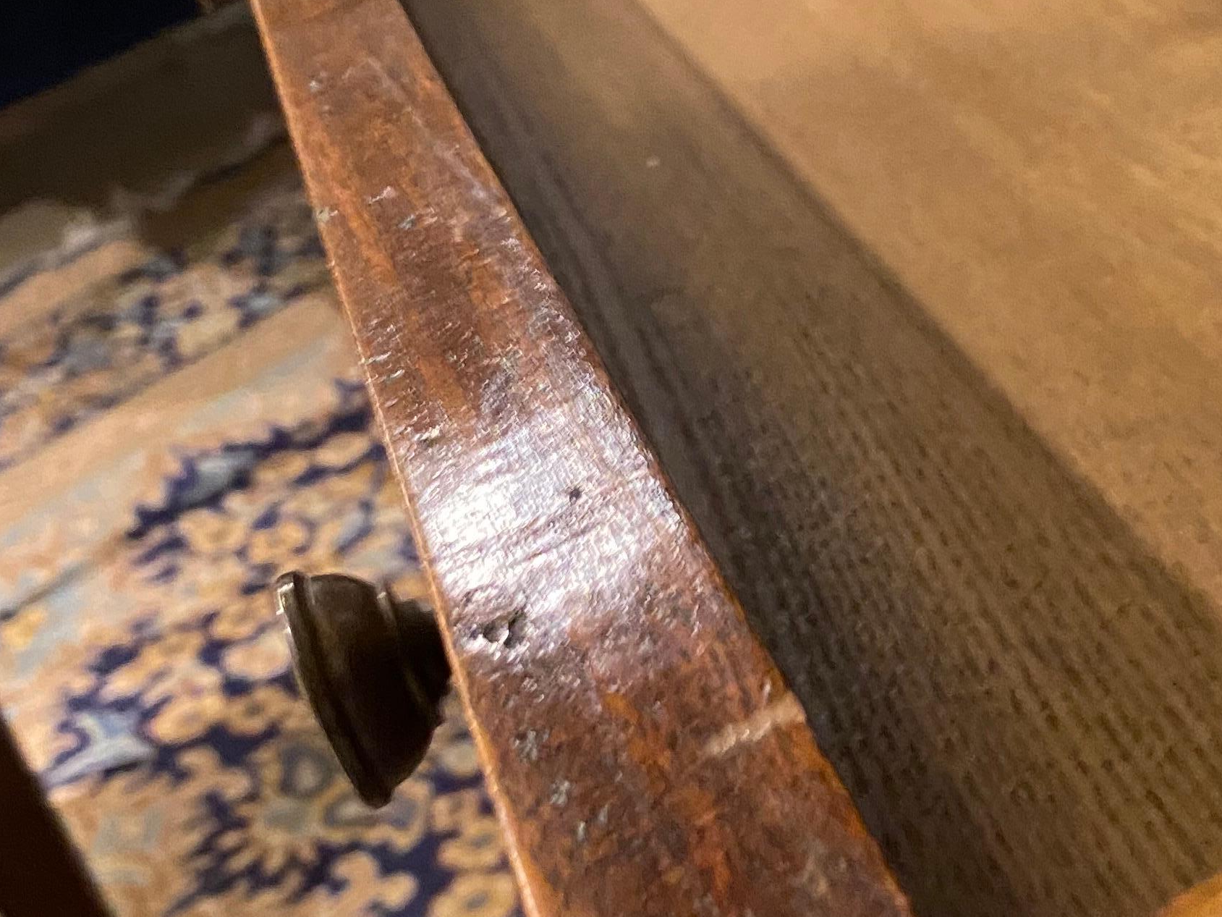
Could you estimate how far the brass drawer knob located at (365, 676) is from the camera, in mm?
520 mm.
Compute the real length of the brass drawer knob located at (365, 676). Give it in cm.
4.0 cm.
